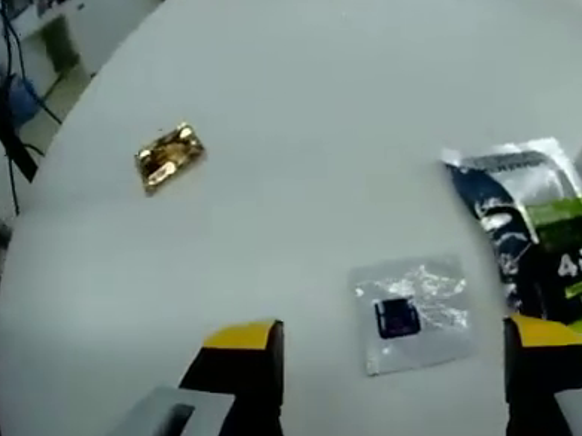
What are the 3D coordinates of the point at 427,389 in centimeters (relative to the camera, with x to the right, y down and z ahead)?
(6.3, 9.0, 13.4)

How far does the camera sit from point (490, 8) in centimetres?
38.4

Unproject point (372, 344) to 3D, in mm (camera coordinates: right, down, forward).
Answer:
(39, 68, 154)

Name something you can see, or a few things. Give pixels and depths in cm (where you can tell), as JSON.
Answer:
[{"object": "green sachet", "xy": [554, 253], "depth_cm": 14.7}, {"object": "clear plastic sachet", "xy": [407, 314]}]

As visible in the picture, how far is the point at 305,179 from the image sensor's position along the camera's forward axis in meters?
0.22

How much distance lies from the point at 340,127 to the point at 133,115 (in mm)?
245

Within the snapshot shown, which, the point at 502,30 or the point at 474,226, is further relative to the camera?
the point at 502,30

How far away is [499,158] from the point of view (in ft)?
0.65

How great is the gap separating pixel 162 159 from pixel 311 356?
20.4 cm

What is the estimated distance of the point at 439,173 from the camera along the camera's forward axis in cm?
20.3

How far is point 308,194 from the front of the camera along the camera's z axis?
0.707 ft

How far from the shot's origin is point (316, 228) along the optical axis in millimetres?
200

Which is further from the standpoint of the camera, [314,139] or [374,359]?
[314,139]

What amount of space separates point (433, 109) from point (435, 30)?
189 mm

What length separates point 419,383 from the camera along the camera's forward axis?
5.41 inches

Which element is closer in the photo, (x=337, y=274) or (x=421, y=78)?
(x=337, y=274)

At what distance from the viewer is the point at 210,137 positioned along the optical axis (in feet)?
0.88

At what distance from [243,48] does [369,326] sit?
1.166 ft
